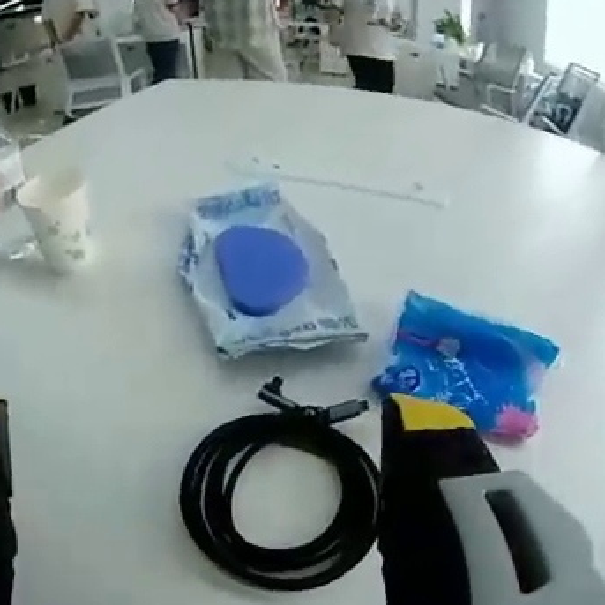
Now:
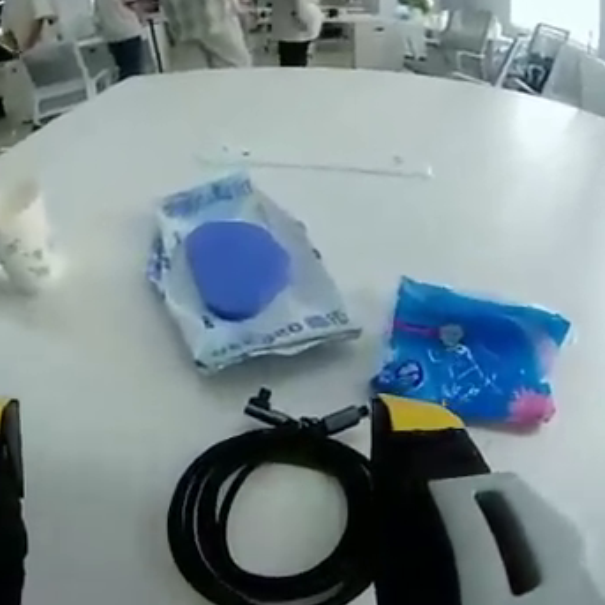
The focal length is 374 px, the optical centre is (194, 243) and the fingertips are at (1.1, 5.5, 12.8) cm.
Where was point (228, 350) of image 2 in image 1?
[247, 340]
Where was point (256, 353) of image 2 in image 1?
[273, 344]
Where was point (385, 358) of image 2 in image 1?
[387, 362]
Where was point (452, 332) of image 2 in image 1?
[450, 345]
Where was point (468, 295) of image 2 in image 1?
[466, 312]
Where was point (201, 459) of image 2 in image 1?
[214, 435]
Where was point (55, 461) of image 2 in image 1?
[74, 427]
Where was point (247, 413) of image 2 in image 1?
[260, 397]
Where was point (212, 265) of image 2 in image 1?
[238, 265]
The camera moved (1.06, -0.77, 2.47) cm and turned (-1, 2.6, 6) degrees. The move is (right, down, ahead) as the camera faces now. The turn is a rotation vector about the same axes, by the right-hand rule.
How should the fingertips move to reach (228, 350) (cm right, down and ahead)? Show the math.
Same point in image 1: (247, 340)
Lens distortion: small
With the camera's turn undone = (247, 340) rotated by (1, -2.6, -6) degrees = (239, 327)
Shift in y = 327 - 350 = -23 px
Pixels from centre = 327 - 243 = 84 px
Depth = (focal length * move down - pixels from centre * move ahead) / shift = (374 * (-0.77) - 84 * 2.47) / (-23) = (-287.98 - 207.48) / (-23) = -495.46 / (-23) = 21.5 cm
Right of the camera ~ 2.0 cm
Down from the camera ~ 6.3 cm
Offset = (right, down, depth) - fingertips = (2.0, 6.3, 21.5) - (1.1, 5.5, 12.8) = (0.9, 0.8, 8.7) cm
Between the fingers? no
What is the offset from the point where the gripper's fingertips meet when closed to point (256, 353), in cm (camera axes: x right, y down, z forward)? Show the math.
Same point in image 1: (273, 344)
Lens distortion: small
With the camera's turn undone = (273, 344) rotated by (1, -2.6, -6) degrees = (265, 328)
Shift in y = 328 - 353 = -25 px
Pixels from centre = 328 - 243 = 85 px
Depth = (focal length * move down - pixels from centre * move ahead) / shift = (374 * (-0.77) - 85 * 2.47) / (-25) = (-287.98 - 209.95) / (-25) = -497.93 / (-25) = 19.9 cm
Right of the camera ~ 3.5 cm
Down from the camera ~ 6.1 cm
Offset = (right, down, depth) - fingertips = (3.5, 6.1, 19.9) - (1.1, 5.5, 12.8) = (2.4, 0.6, 7.1) cm
Between the fingers? no
